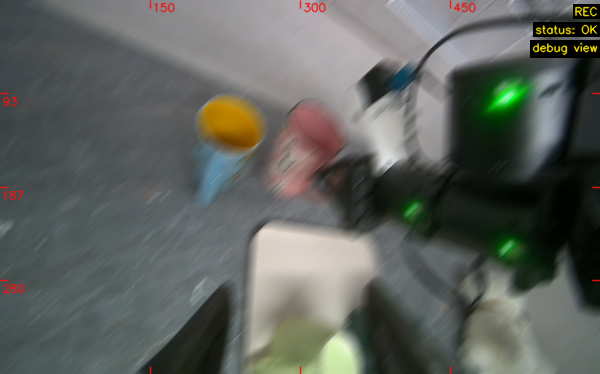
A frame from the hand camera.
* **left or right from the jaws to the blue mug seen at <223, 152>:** left
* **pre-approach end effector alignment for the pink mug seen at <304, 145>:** right by 0.6 cm / up by 0.4 cm
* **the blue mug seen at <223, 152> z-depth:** 26.0 cm
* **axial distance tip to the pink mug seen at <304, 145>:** 19.0 cm
